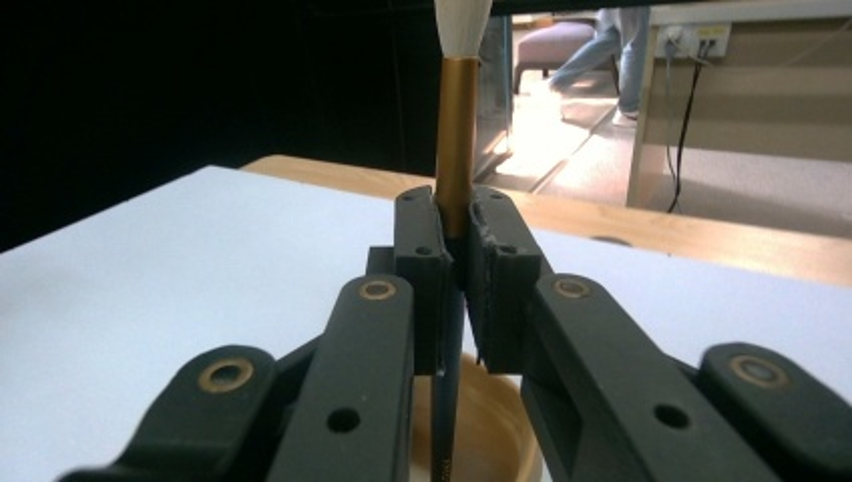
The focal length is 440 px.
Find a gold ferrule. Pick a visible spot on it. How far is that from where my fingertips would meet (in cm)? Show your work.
Where the fingertips would meet: pixel (459, 266), depth ≈ 11.2 cm
Gold ferrule: pixel (459, 69), depth ≈ 9.8 cm
Forward = object depth - fingertip depth = 9.8 - 11.2 = -1.4 cm
Right of the fingertips ≈ -0.1 cm
Down from the fingertips ≈ -4.5 cm
Straight-line distance = √(forward² + right² + down²) = √((-1.4)² + (-0.1)² + (-4.5)²) = 4.7 cm
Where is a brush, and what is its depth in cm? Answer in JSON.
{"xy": [465, 39], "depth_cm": 9.6}
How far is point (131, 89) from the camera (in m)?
1.102
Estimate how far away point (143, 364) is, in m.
0.295
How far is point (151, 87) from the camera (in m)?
1.139
